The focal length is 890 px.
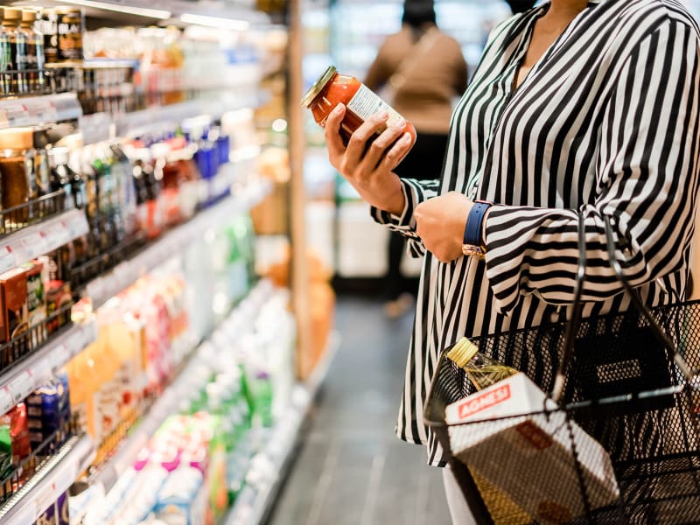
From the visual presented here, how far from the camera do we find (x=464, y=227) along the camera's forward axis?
1.28 m

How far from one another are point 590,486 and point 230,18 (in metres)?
2.20

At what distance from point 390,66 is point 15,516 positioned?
163 inches

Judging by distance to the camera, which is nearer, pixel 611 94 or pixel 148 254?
pixel 611 94

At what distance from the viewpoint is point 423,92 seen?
16.8 ft

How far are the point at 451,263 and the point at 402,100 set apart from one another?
386 cm

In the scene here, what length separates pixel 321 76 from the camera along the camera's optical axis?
1.46 m

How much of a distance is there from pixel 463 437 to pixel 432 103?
427cm

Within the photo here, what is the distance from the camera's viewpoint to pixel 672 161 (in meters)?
1.14

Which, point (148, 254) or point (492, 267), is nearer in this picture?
point (492, 267)

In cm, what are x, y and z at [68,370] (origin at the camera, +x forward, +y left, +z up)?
(206, 65, -25)

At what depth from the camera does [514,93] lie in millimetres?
1449

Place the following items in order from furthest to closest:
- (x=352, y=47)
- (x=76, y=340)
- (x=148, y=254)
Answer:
(x=352, y=47)
(x=148, y=254)
(x=76, y=340)

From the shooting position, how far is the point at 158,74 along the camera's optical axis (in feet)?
8.32

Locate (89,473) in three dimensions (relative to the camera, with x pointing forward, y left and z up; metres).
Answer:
(1.95, 0.57, -0.46)

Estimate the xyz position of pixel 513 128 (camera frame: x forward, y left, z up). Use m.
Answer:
(1.31, -0.24, 0.20)

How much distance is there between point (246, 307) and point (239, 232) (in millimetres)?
421

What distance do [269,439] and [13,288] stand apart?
2147 mm

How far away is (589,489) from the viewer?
3.57ft

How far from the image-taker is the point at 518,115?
4.29ft

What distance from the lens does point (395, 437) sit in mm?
3922

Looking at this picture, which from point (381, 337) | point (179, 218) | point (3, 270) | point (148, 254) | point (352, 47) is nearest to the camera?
point (3, 270)

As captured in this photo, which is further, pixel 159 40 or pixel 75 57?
pixel 159 40
